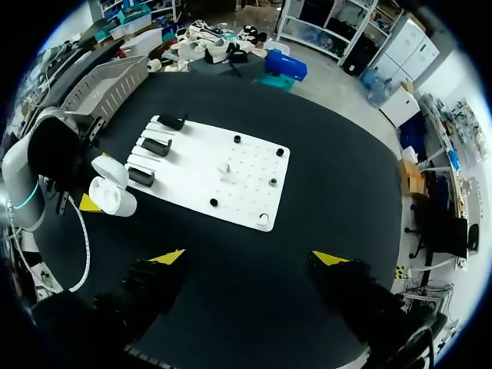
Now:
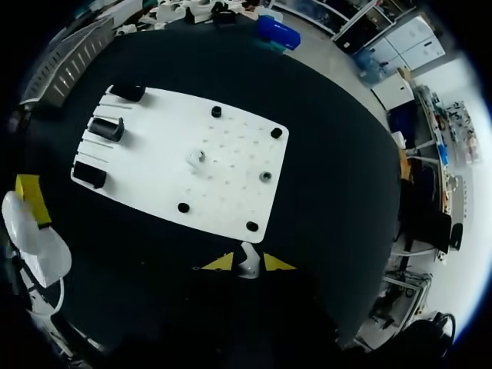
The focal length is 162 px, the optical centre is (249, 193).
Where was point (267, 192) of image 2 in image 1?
[275, 193]
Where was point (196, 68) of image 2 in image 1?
[220, 107]
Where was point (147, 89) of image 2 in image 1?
[186, 122]
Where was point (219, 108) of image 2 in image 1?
[239, 137]
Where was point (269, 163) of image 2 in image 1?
[275, 173]
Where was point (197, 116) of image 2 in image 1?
[224, 142]
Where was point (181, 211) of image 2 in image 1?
[212, 204]
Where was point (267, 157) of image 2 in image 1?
[273, 169]
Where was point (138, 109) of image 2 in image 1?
[180, 136]
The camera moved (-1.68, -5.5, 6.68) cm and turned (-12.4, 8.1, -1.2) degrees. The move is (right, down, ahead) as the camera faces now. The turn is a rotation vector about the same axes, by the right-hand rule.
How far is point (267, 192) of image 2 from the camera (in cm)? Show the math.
In image 1: (275, 193)
Lens distortion: small
Without the rotation = (275, 193) rotated by (12.4, -8.1, 1.2) degrees = (252, 158)
Parallax in y = 158 - 192 = -34 px
Pixels from centre = 158 - 193 = -35 px
Depth = (focal length * move down - pixels from centre * move ahead) / parallax = (162 * (-5.5) - (-35) * 6.68) / (-34) = (-891 - (-233.8)) / (-34) = -657.2 / (-34) = 19.3 cm
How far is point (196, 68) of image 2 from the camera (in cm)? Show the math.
In image 1: (220, 107)
Lens distortion: too large to triangulate
Estimated depth ~ 18.6 cm
